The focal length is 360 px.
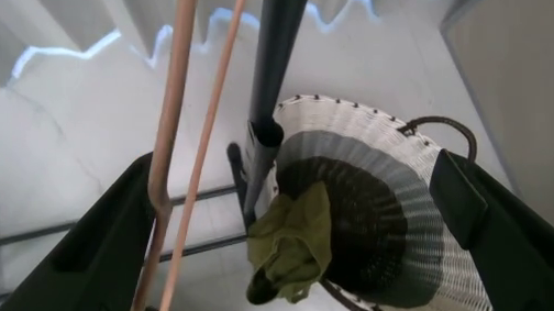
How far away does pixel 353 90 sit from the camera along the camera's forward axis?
1176 mm

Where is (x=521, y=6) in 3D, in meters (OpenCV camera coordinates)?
(0.688, -0.421, 1.014)

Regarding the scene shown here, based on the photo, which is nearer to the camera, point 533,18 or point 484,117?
point 533,18

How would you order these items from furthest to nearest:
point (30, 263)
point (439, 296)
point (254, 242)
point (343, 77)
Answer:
point (343, 77)
point (30, 263)
point (439, 296)
point (254, 242)

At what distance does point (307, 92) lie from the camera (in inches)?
45.31

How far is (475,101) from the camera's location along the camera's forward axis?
3.974 feet

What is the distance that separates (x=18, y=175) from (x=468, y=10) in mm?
1467

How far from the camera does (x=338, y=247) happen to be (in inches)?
39.17

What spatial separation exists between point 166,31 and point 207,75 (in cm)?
17.5

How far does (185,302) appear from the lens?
0.959 meters

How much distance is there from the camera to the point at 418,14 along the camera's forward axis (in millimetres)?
1270

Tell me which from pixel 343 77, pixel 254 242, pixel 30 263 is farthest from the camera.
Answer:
pixel 343 77

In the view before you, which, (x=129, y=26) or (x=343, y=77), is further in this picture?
(x=343, y=77)

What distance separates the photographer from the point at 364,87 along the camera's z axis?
1185mm

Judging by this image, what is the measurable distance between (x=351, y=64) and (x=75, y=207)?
952 millimetres

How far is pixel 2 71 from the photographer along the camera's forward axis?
998mm

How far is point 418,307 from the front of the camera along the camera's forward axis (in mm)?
718

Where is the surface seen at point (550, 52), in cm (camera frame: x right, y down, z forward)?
(73.1, -27.6, 96.0)

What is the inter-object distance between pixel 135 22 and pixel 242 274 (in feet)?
2.435

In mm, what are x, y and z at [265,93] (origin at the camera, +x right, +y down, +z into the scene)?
(-8, -42, 247)

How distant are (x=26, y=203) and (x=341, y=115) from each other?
0.888 meters

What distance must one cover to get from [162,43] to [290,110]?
62.7 centimetres

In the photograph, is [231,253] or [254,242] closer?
[254,242]
